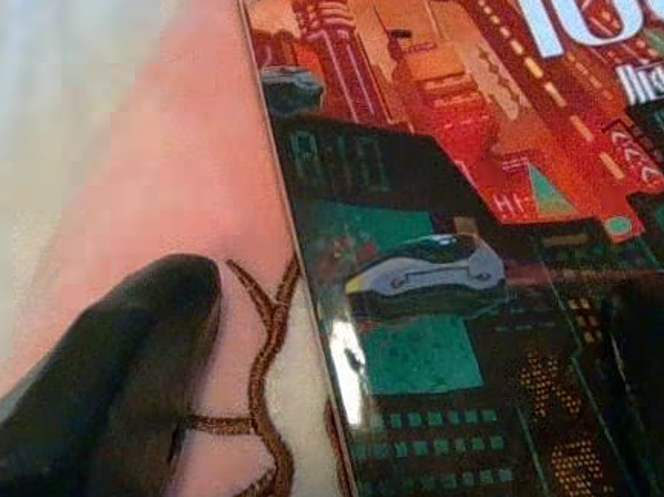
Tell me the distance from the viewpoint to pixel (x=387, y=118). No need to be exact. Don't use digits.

one hundred seventeen millimetres

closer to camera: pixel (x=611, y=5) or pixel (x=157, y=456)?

pixel (x=157, y=456)

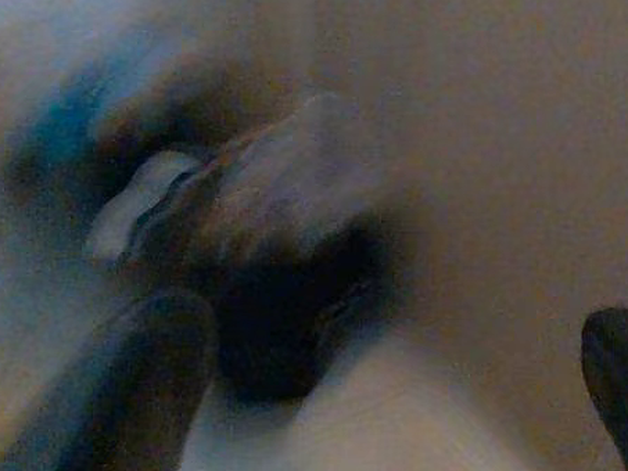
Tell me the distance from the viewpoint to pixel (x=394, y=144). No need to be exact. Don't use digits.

eight hundred sixty-three millimetres

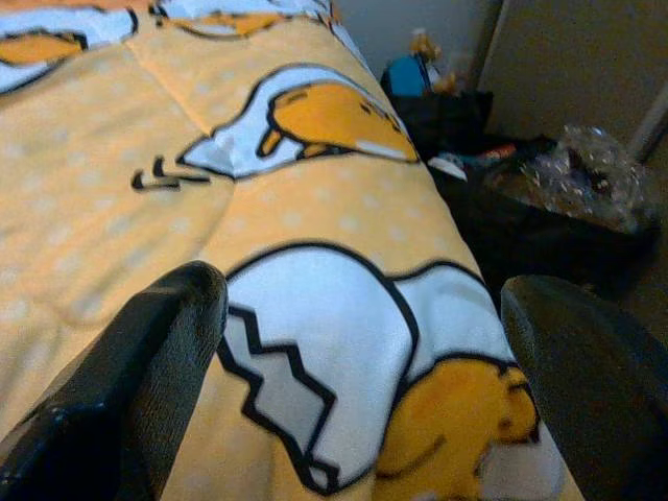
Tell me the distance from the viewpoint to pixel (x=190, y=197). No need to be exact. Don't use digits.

two hundred thirty-seven millimetres

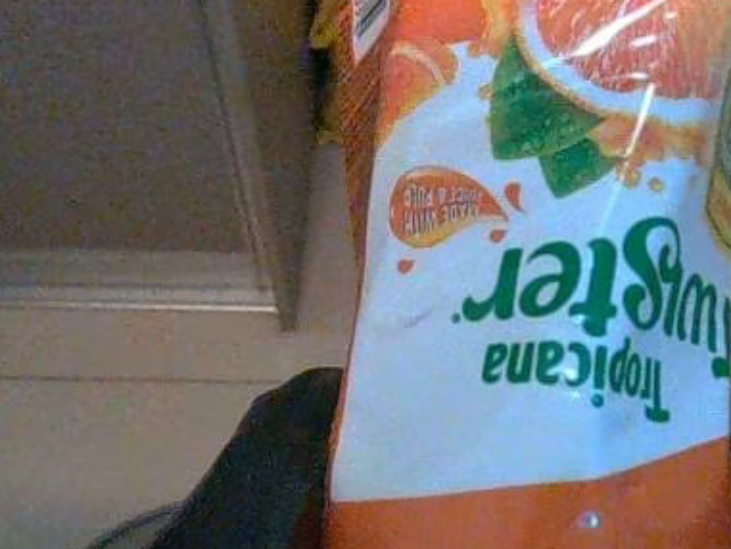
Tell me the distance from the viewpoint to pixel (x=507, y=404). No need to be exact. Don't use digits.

sixty-three millimetres

